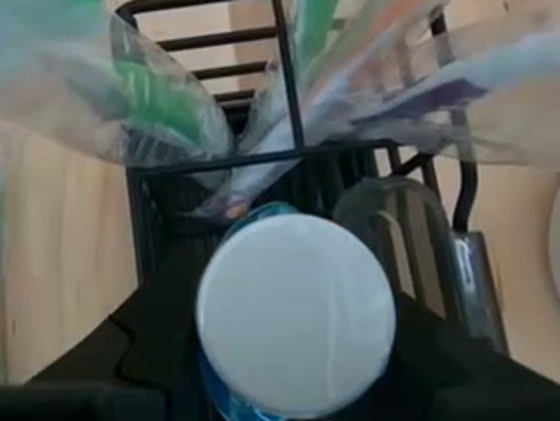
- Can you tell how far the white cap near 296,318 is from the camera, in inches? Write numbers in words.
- three inches
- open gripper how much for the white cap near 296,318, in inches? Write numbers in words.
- one inch
